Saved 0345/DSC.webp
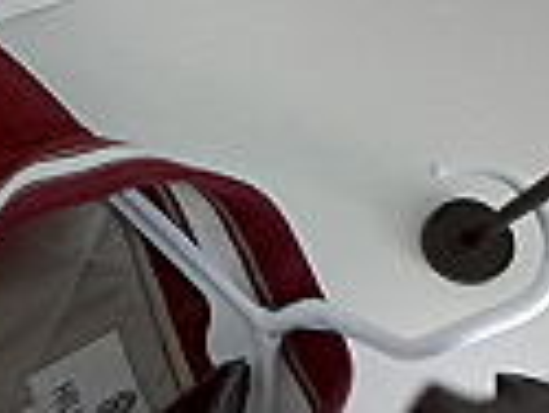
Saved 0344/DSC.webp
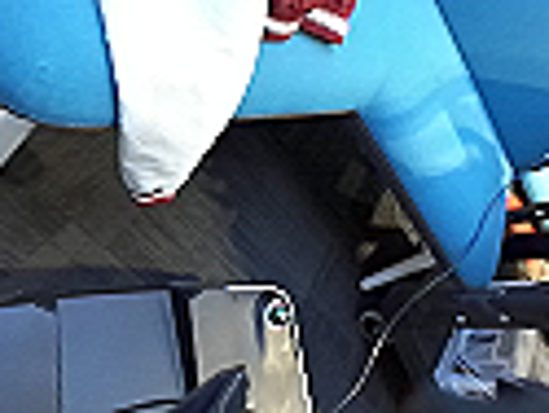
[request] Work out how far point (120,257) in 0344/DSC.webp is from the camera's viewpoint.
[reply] ~85.5cm
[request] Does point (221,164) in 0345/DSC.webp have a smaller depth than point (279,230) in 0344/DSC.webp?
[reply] yep
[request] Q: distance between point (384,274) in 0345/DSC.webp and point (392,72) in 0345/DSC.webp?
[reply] ~12.7cm
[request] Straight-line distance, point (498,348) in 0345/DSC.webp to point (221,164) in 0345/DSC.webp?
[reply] ~19.0cm
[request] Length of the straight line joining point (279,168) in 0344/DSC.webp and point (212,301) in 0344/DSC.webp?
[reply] ~62.7cm
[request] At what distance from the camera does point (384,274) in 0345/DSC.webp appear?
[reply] ~21.4cm
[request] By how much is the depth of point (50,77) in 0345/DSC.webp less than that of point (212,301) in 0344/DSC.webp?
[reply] 43.0cm
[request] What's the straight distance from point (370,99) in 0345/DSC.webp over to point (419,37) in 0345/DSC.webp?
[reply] ~5.6cm
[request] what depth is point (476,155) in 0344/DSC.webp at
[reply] ~98.4cm
